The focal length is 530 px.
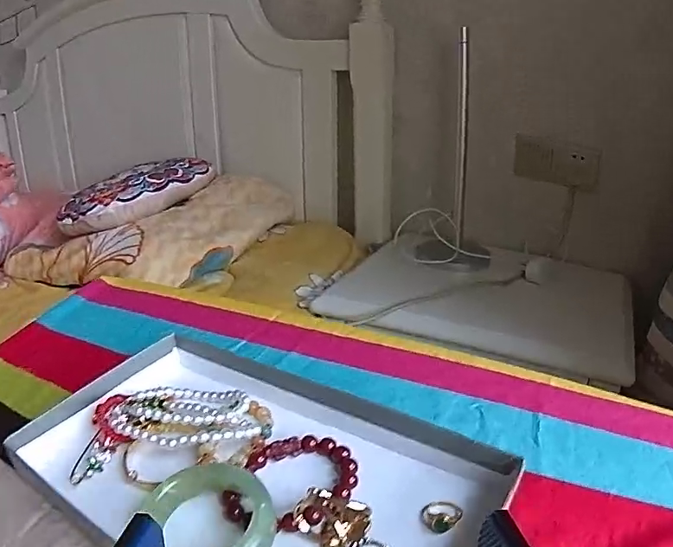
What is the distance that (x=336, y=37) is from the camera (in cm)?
113.7

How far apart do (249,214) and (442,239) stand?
1.382 feet

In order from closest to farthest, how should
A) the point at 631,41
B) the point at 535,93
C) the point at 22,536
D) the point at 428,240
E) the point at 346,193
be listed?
the point at 22,536
the point at 631,41
the point at 535,93
the point at 428,240
the point at 346,193

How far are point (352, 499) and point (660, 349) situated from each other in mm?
652

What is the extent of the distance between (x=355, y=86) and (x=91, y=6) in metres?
0.892

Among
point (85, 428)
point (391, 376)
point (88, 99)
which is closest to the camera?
point (85, 428)

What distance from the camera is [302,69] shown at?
115.8cm

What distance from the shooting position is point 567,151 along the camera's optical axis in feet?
3.289

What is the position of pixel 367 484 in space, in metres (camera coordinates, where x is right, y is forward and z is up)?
(0.020, 0.309, -0.129)

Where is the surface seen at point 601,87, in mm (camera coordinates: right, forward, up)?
(516, 925, 393)

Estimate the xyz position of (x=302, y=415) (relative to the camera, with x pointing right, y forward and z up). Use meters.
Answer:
(-0.024, 0.368, -0.101)

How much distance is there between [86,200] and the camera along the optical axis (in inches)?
43.05

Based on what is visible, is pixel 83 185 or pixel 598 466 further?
pixel 83 185

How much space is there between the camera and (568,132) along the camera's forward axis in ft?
3.249

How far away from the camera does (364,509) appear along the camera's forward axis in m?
0.268

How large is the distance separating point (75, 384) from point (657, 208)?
105.4cm

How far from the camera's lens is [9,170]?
1.235 metres

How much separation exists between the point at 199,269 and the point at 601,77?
0.884 meters

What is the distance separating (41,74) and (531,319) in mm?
1682

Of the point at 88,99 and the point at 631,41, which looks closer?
the point at 631,41

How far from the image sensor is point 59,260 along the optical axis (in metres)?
1.069

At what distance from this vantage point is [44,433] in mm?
327

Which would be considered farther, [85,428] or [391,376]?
[391,376]
